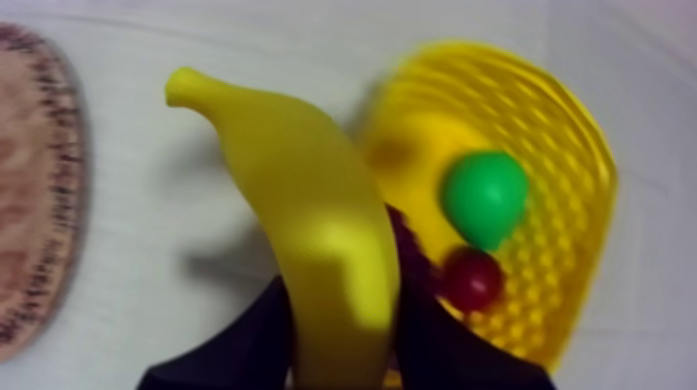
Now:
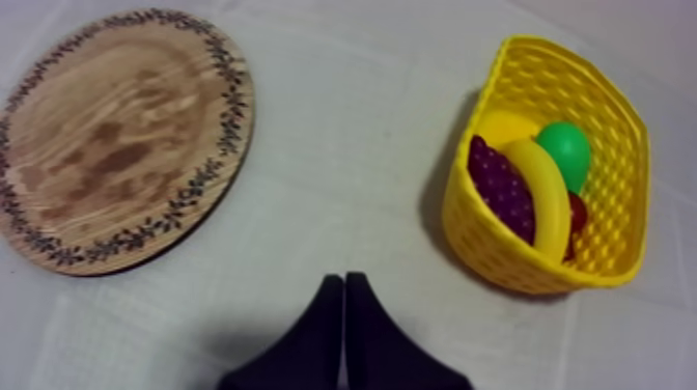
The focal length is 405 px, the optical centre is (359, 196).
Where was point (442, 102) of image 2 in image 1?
[331, 105]
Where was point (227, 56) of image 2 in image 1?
[58, 86]
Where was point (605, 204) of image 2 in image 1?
[540, 258]
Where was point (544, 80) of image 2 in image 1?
[479, 86]
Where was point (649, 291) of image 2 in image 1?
[587, 323]
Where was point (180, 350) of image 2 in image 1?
out of view
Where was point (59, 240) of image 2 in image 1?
out of view
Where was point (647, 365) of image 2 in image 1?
out of view
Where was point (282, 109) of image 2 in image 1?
[123, 151]
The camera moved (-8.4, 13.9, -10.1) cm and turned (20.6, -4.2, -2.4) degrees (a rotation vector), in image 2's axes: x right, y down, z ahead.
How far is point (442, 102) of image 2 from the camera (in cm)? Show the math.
In image 1: (331, 105)
Lens distortion: small
With the camera's turn undone = (331, 105) rotated by (-20.6, 4.2, 2.4) degrees = (362, 252)
Parallax in y = 252 - 102 = 150 px
Pixels from centre = 252 - 196 = 56 px
Depth = (focal length * move down - pixels from centre * move ahead) / parallax = (405 * 13.9 - 56 * (-10.1)) / 150 = (5629.5 - (-565.6)) / 150 = 6195.1 / 150 = 41.3 cm
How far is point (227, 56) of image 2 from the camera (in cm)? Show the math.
In image 1: (58, 86)
Lens distortion: too large to triangulate
Depth ≈ 37.2 cm
